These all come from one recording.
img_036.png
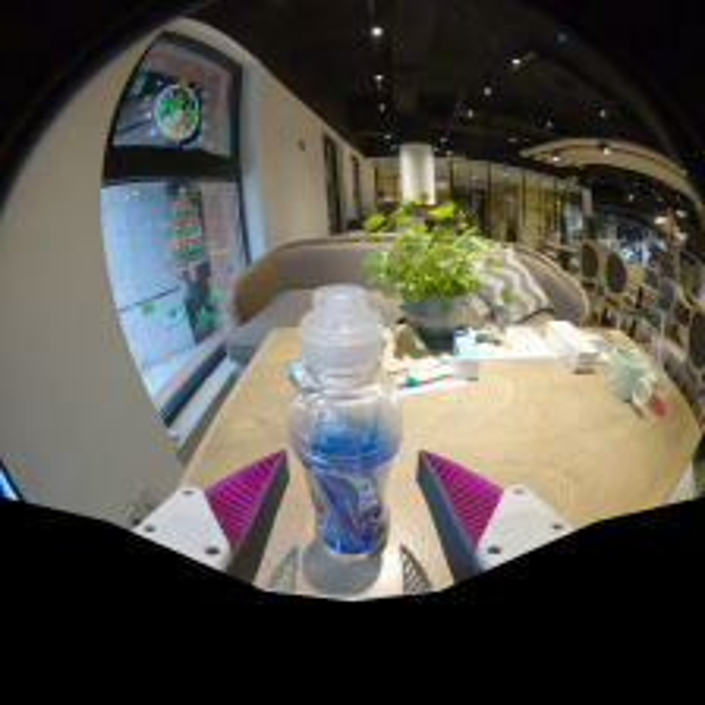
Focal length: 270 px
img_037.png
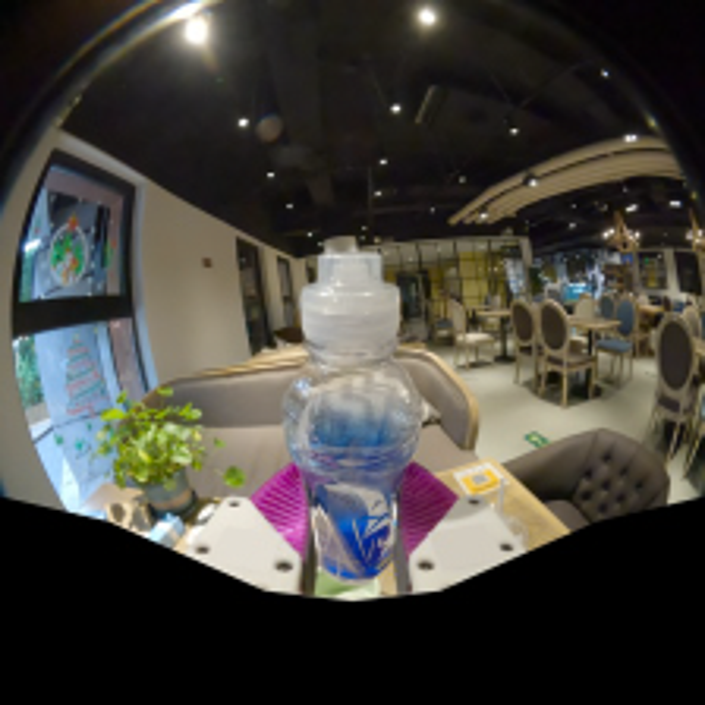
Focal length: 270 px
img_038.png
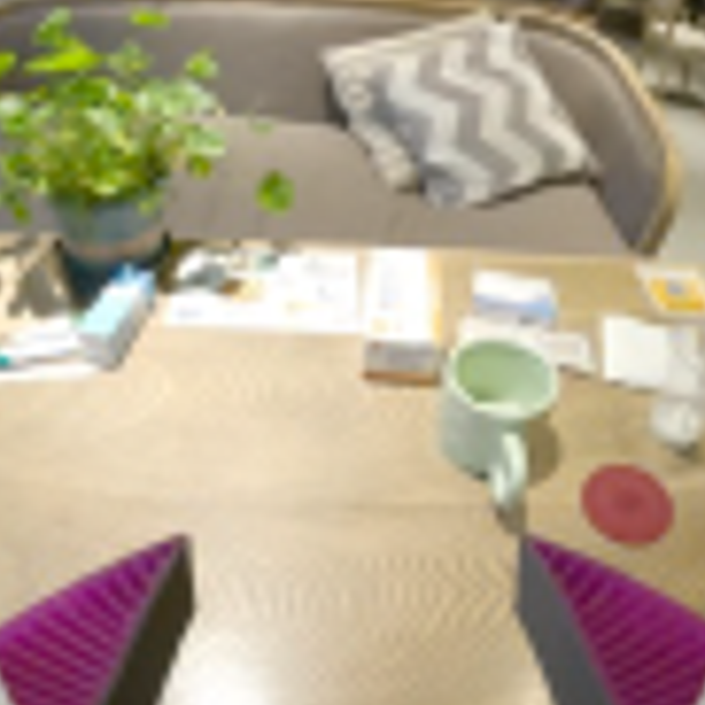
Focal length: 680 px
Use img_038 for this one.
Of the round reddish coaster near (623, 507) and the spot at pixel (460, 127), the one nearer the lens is the round reddish coaster near (623, 507).
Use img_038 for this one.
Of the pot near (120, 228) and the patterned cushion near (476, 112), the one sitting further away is the patterned cushion.
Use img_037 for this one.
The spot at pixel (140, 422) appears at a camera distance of 45.2 cm.
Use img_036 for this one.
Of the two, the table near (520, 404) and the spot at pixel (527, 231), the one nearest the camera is the table near (520, 404).
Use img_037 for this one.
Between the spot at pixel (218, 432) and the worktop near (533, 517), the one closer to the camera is the worktop near (533, 517).
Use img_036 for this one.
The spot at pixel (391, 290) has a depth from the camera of 55.8 cm.
